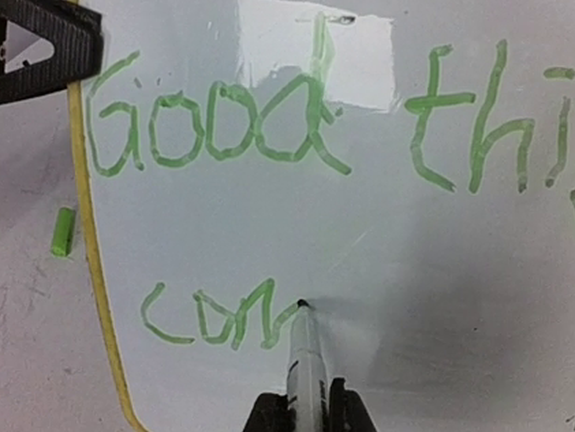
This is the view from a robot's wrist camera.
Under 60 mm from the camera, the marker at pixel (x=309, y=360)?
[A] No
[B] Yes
[A] No
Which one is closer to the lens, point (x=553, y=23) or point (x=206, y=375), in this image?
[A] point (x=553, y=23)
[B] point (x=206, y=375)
[A] point (x=553, y=23)
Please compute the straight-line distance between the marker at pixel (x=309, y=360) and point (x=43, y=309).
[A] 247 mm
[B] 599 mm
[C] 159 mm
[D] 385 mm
[A] 247 mm
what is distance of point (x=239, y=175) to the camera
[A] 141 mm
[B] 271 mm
[A] 141 mm
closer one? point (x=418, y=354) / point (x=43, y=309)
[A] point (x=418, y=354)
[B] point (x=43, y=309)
[A] point (x=418, y=354)
